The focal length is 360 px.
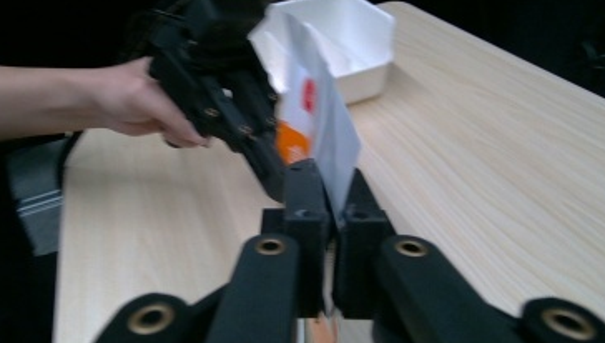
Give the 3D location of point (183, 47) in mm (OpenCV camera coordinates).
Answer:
(-74, -77, 219)

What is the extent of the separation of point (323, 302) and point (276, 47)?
1.449 feet

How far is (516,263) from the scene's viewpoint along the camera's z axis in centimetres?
28.5

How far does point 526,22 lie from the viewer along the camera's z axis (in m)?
1.242

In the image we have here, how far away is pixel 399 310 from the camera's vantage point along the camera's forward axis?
63 millimetres

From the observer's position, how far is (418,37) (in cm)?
56.3

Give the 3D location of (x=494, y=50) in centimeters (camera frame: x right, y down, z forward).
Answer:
(27.1, -17.1, 52.0)

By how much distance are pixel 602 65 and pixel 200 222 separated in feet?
4.883

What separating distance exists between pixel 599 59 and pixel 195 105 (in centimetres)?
148.5

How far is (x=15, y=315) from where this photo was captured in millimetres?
339

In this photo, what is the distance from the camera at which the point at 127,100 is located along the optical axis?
0.258m

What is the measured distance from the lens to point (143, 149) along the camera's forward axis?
1.334 feet

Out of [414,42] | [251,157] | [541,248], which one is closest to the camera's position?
[251,157]

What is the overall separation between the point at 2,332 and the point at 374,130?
420 mm

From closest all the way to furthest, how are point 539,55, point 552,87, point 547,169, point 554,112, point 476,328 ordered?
point 476,328, point 547,169, point 554,112, point 552,87, point 539,55

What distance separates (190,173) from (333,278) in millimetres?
317

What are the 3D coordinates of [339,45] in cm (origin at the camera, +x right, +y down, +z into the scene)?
(5.4, -18.2, 52.2)

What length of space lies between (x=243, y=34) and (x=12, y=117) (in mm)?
219

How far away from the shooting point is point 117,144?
0.415 metres

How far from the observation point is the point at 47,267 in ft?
1.306

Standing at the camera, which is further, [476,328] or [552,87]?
[552,87]

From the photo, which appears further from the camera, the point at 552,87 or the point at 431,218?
the point at 552,87

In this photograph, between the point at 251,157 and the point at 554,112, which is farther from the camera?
the point at 554,112
